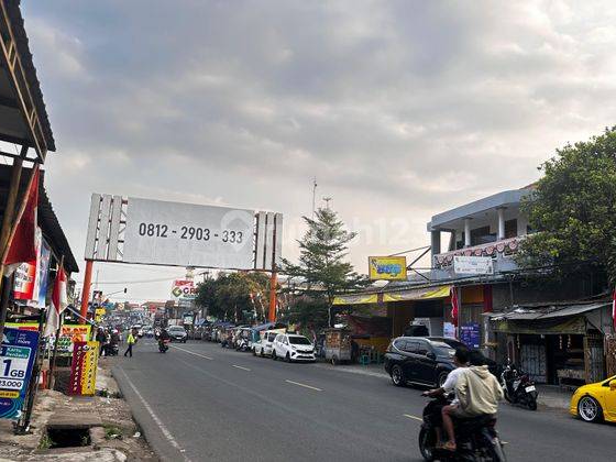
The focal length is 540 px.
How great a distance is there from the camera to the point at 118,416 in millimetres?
11527

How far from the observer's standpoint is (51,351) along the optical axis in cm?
2194

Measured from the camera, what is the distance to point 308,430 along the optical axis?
10.1 metres

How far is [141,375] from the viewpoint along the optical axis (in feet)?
66.5

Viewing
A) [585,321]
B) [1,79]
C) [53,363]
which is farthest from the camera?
[585,321]

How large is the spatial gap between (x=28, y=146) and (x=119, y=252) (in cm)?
3063

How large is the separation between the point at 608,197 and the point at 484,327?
7684mm

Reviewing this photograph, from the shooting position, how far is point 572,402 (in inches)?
508

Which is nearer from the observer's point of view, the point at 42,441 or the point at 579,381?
the point at 42,441

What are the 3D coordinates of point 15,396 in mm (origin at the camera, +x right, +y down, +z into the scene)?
(-5202, 2952, 9871)

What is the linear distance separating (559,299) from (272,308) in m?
25.5

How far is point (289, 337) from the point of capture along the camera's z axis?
33.2m

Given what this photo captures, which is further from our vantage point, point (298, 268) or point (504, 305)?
point (298, 268)

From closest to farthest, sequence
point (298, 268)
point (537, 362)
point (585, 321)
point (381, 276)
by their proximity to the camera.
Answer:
point (585, 321) → point (537, 362) → point (381, 276) → point (298, 268)

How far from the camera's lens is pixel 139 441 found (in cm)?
922

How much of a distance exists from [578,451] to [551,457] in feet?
2.89

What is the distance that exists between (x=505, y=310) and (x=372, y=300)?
34.1 ft

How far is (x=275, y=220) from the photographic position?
42323mm

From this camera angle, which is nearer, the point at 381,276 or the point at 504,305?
the point at 504,305

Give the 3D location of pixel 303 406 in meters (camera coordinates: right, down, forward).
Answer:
(-0.12, 4.24, 13.15)

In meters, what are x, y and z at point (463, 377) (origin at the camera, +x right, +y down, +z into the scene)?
(1.98, 1.86, 6.83)

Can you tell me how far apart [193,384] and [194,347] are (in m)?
30.8

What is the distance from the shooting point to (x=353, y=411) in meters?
12.5
